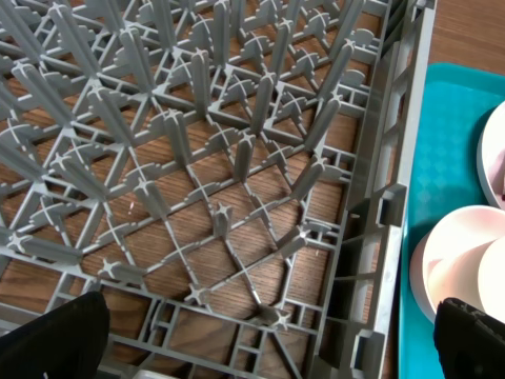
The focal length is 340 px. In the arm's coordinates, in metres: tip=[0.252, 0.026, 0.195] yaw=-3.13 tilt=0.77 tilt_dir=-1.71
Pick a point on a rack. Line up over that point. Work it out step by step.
Rack: at (200, 158)
Spot straight below the gripper: (234, 302)
Gap right in the picture ≈ -0.038 m
Gap up in the picture ≈ 0.124 m
Picture right, in the arm's axes = (cos(yaw), sin(yaw)) = (cos(-3.13), sin(-3.13)) = (-1.000, -0.012)
Picture up, in the arm's axes = (-sin(yaw), cos(yaw)) = (0.012, -1.000)
Move = gap right × picture right + gap up × picture up = -0.038 × (-1.000, -0.012) + 0.124 × (0.012, -1.000) = (0.039, -0.124) m
Target = tip + move = (0.252, 0.026) + (0.039, -0.124) = (0.291, -0.098) m
Distance to move = √(0.039² + (-0.124)²) = 0.130 m
Lined up already (within 0.02 m)? 0.130 ≥ 0.02, so no
